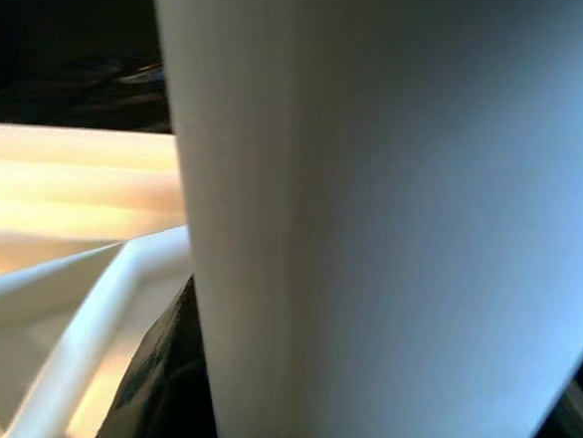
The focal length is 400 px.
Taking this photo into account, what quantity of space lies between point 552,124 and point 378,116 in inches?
0.73

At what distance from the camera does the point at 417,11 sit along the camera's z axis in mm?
39

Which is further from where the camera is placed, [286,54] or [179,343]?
[179,343]

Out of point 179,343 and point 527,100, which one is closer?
point 527,100

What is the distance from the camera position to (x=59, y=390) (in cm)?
18.8

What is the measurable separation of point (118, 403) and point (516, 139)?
6.5 cm

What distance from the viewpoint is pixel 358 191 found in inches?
1.82

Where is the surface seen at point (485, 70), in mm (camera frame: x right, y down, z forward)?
(20, -15, 41)

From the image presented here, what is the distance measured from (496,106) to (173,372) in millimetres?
57

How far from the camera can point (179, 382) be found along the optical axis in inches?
2.43

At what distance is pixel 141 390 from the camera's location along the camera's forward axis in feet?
0.199

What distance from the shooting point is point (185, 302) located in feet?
0.231

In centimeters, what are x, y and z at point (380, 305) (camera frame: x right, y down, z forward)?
(1.1, 1.1, 5.2)

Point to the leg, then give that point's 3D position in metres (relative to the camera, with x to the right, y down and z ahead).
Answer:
(391, 227), at (0.012, 0.001, 0.047)

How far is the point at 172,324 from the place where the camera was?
6.7 cm

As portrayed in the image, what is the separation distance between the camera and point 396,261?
49mm
